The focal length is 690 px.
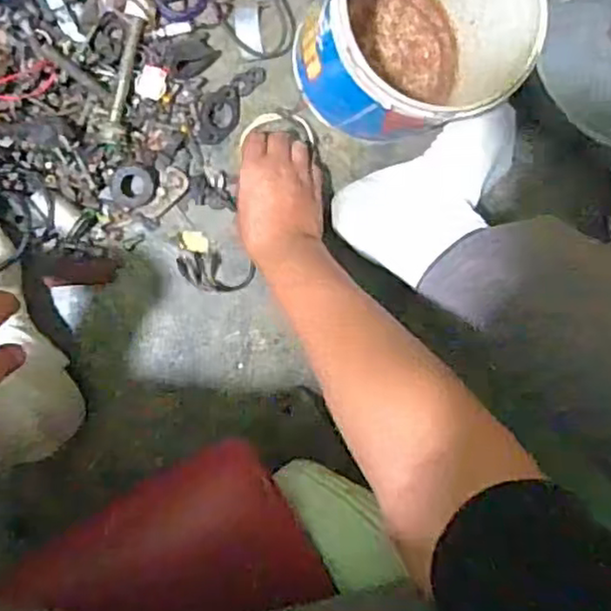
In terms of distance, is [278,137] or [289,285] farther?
[278,137]

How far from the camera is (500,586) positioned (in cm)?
34.3

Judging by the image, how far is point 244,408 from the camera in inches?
28.59

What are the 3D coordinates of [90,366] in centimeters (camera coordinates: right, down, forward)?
(-21.5, 6.0, 68.8)

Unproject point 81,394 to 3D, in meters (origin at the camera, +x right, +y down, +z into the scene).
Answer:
(-0.216, 0.084, 0.664)

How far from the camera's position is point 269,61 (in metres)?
0.698

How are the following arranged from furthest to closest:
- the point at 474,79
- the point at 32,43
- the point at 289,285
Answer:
the point at 474,79, the point at 32,43, the point at 289,285

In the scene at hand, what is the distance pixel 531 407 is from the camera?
1.900 feet

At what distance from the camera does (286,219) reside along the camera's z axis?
1.996 feet

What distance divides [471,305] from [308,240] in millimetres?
150

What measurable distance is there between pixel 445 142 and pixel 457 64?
0.101 m

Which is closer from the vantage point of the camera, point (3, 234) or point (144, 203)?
point (3, 234)

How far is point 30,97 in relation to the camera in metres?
0.636

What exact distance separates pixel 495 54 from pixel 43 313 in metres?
0.505

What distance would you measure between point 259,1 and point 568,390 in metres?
0.471

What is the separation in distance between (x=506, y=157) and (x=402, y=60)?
0.496 ft

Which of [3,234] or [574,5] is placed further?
[574,5]

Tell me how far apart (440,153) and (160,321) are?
13.06 inches

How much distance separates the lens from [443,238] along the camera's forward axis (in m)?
0.644

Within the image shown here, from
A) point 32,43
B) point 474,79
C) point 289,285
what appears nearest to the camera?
point 289,285

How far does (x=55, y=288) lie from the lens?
70.2 cm

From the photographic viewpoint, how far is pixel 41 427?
23.99 inches

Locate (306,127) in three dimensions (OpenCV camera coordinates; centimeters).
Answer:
(0.1, -18.8, 71.0)
